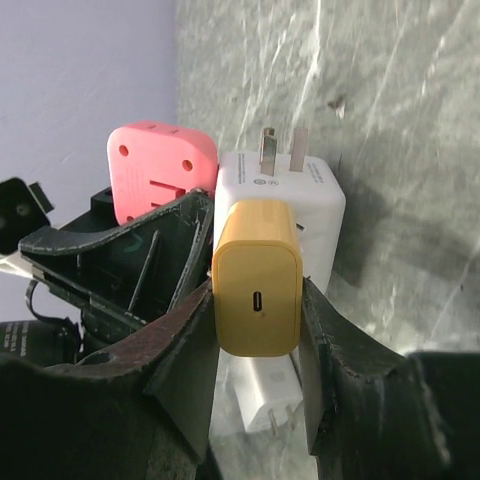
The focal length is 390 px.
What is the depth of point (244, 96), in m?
0.334
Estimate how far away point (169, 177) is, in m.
0.195
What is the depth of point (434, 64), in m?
0.144
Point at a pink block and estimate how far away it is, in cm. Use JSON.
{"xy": [158, 160], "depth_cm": 19.1}
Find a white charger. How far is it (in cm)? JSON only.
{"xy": [298, 179], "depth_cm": 18.1}
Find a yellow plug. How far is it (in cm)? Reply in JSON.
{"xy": [258, 270], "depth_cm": 12.0}
